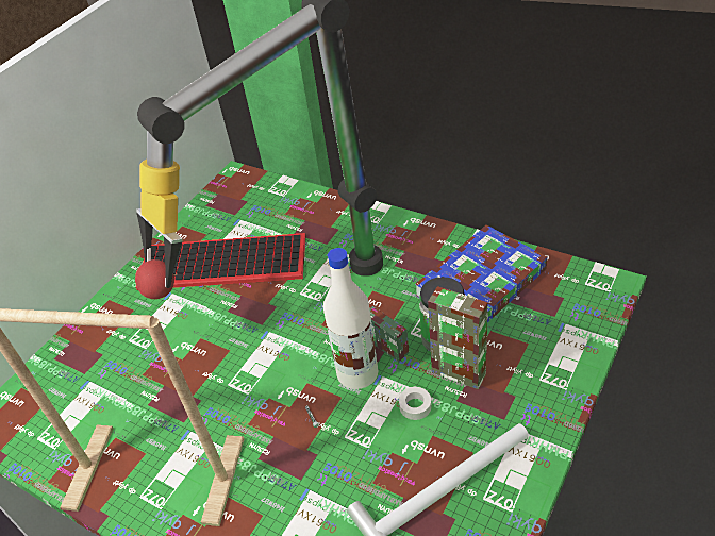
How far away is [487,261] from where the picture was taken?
1484 mm

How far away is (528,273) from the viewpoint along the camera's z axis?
4.753 ft

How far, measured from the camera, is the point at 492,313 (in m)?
1.411

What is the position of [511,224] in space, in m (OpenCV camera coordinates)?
(0.558, -0.157, 2.733)

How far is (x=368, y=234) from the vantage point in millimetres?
1474

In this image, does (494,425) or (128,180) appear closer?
(494,425)

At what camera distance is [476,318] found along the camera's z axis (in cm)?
118.2

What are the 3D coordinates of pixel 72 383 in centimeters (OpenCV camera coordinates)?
(-54.7, 22.2, 141.4)

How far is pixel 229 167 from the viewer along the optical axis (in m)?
1.852

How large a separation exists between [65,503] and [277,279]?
58.5 centimetres

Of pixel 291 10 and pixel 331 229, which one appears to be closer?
pixel 331 229

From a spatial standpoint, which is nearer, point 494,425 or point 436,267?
point 494,425

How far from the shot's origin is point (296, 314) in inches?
58.33

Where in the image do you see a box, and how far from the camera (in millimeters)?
(458, 336), 1237 millimeters

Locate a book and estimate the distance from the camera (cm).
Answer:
(491,268), 146.9 cm

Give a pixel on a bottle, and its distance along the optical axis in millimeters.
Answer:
(349, 325), 1216 millimeters

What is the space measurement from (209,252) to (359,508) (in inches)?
27.41

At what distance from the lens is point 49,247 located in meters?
1.433

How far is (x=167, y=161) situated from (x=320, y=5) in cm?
33.0

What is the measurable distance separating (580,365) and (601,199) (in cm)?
159.4
